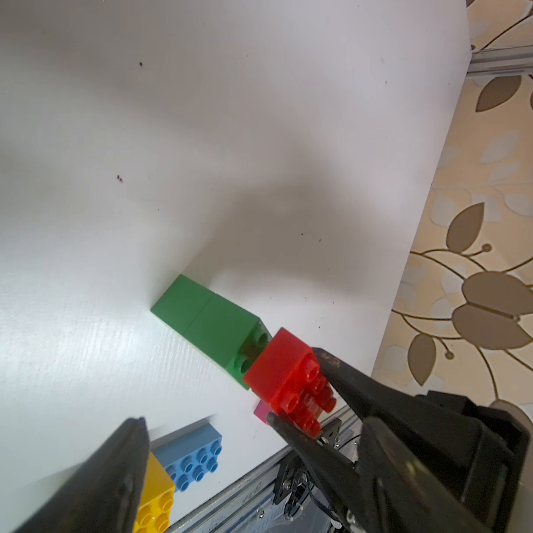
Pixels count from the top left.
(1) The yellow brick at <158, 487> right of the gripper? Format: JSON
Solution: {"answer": false}
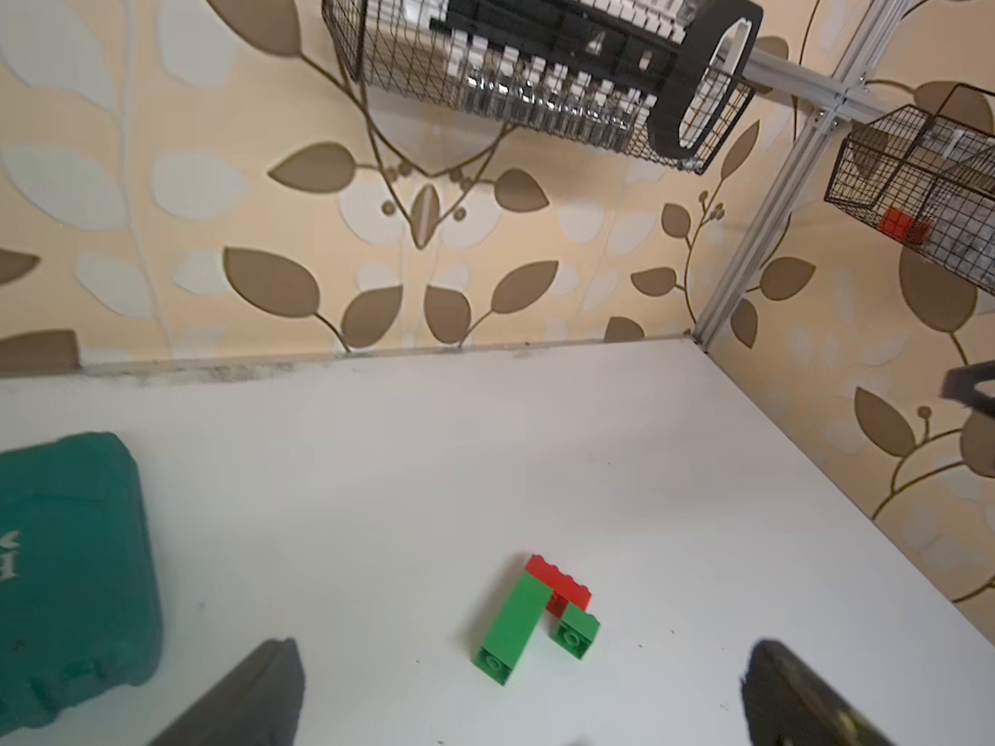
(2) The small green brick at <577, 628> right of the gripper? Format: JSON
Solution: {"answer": true}
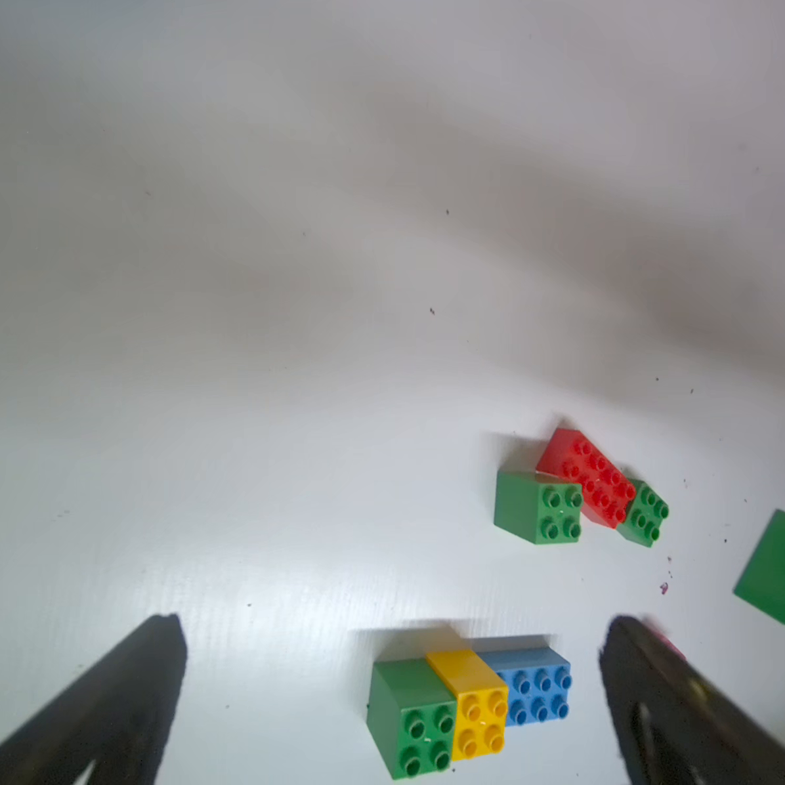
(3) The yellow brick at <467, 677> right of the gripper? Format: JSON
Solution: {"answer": true}
